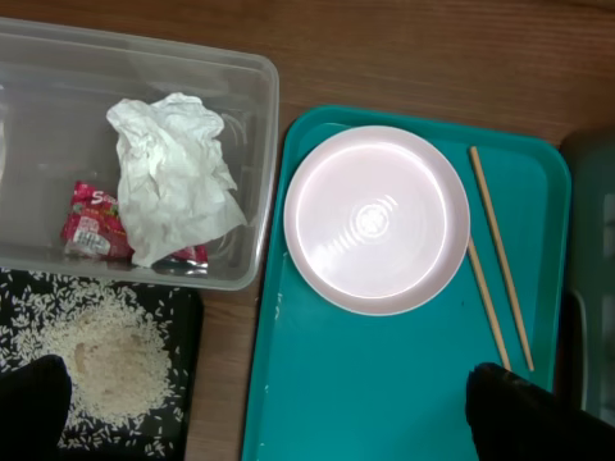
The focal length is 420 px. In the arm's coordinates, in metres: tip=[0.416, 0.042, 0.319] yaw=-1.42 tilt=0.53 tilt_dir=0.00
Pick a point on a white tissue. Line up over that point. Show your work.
White tissue: pixel (180, 210)
Where the gripper would land: (240, 287)
Gap right in the image ~ -0.056 m
Gap up in the image ~ 0.071 m
Image right, in the arm's axes = (cos(yaw), sin(yaw)) = (cos(-1.42), sin(-1.42)) = (0.150, -0.989)
Image up, in the arm's axes = (-sin(yaw), cos(yaw)) = (0.989, 0.150)
Move = gap right * image right + gap up * image up = -0.056 * (0.150, -0.989) + 0.071 * (0.989, 0.150) = (0.062, 0.066) m
Target = tip + move = (0.416, 0.042) + (0.062, 0.066) = (0.478, 0.108) m
Length of the move = sqrt(0.062**2 + 0.066**2) = 0.091 m
Lined up to begin with (within 0.02 m)? 0.091 >= 0.02, so no
